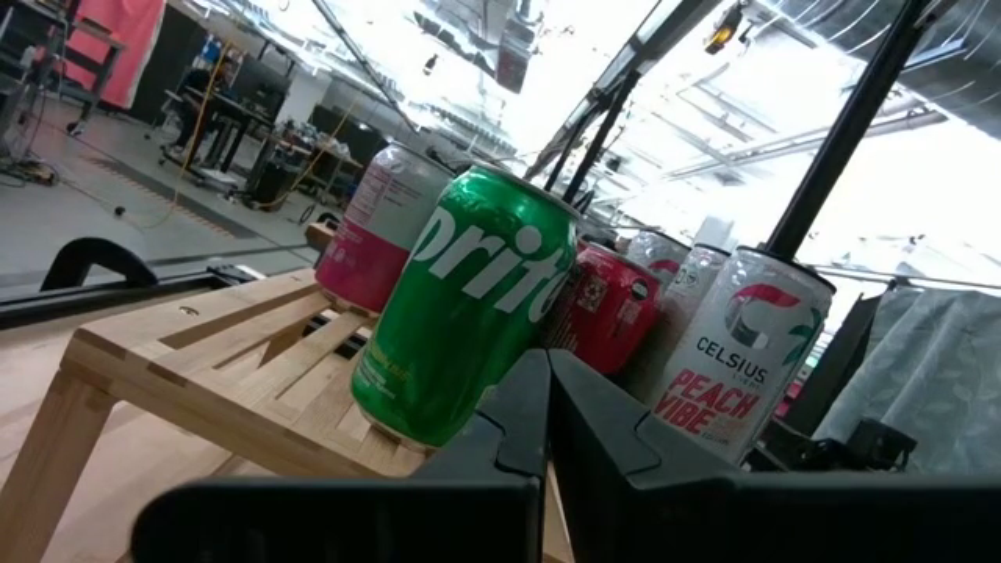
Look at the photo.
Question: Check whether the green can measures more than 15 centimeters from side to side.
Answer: no

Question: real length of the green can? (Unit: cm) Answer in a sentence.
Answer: It comes to about 11.8 centimeters.

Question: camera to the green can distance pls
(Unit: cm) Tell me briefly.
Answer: Approximately 20.5 centimeters.

